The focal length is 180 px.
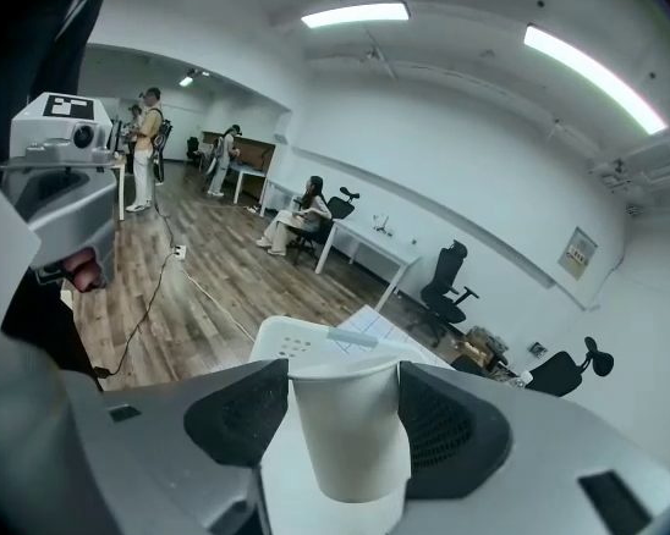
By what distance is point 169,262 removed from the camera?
148.4 cm

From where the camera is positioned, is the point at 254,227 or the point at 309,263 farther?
the point at 254,227

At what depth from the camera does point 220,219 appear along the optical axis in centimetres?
270.9

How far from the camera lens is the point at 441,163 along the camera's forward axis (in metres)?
2.026

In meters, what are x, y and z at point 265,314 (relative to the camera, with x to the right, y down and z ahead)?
(-0.590, 0.398, 1.501)

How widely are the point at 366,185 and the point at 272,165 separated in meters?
2.157

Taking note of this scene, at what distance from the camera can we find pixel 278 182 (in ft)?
9.965

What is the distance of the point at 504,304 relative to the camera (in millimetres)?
1922

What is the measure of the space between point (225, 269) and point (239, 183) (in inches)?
101.02

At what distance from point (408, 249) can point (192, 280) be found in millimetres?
2421

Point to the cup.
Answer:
(346, 430)

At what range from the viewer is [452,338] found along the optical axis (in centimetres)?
216.1

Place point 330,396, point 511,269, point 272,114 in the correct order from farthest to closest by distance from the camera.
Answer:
1. point 272,114
2. point 511,269
3. point 330,396

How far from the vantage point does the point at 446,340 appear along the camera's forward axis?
2.089 metres

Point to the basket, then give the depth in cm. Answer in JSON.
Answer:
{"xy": [286, 334], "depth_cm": 23.7}

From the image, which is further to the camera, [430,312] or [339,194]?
[339,194]

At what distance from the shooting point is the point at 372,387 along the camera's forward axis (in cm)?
7.4

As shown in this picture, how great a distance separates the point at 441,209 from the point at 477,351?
1933 mm

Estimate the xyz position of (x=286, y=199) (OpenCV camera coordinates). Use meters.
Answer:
(-0.979, -1.375, 3.591)
